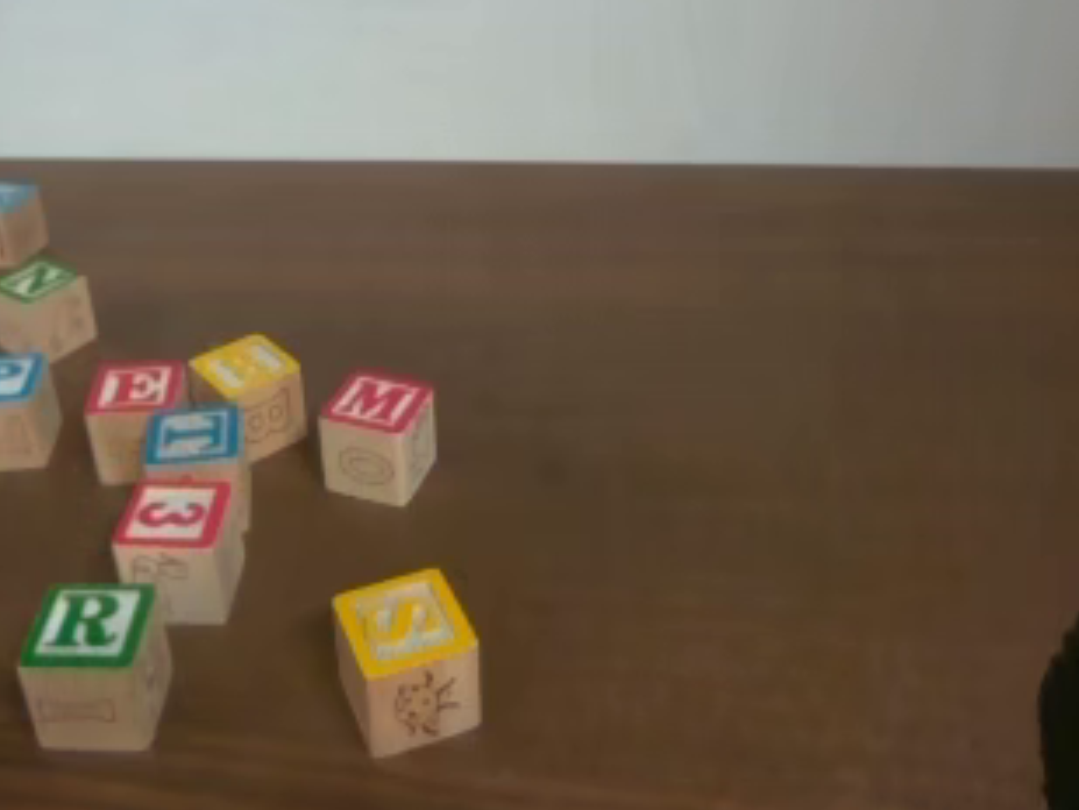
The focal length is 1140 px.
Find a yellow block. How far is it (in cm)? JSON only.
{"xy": [406, 626], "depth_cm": 29.2}
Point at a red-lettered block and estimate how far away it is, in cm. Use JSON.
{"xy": [378, 417], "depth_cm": 37.4}
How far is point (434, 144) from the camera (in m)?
0.633
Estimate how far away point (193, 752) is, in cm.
29.7
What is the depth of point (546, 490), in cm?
38.4
